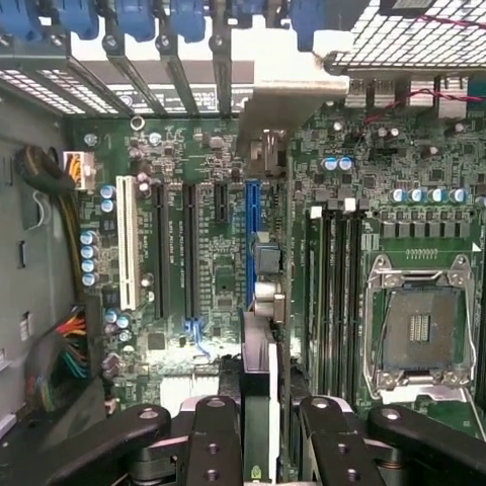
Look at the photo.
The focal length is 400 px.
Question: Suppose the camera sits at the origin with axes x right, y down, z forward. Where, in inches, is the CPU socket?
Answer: (4.9, 2.5, 10.9)

